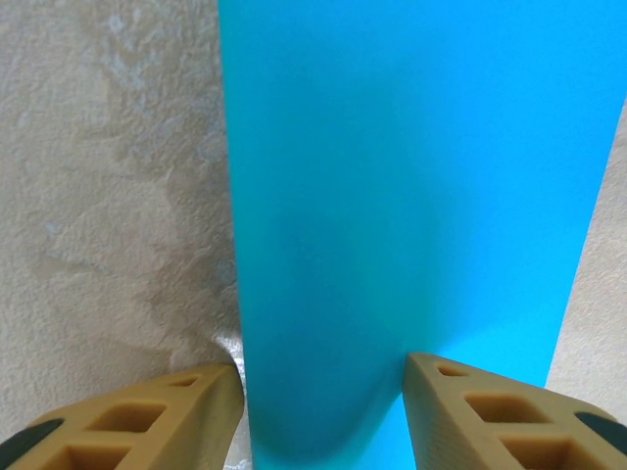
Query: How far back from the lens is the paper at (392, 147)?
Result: About 7.5 centimeters.
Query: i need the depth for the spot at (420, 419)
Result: That's 8.1 centimeters.
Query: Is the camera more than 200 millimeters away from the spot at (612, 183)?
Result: No
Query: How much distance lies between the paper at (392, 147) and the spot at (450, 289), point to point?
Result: 3.8 centimeters
